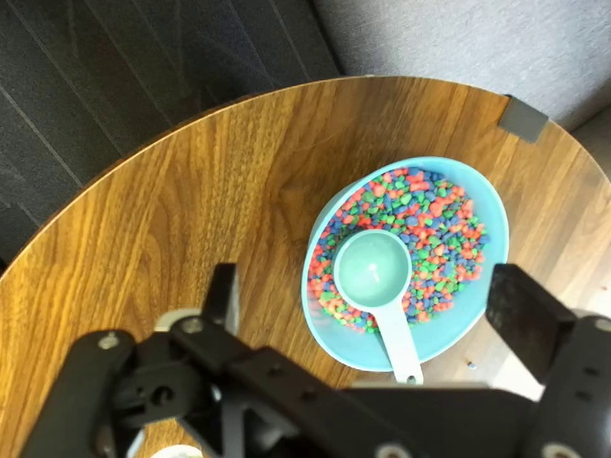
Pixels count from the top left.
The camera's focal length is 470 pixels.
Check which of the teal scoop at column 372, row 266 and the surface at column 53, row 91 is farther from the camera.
The surface at column 53, row 91 is deeper.
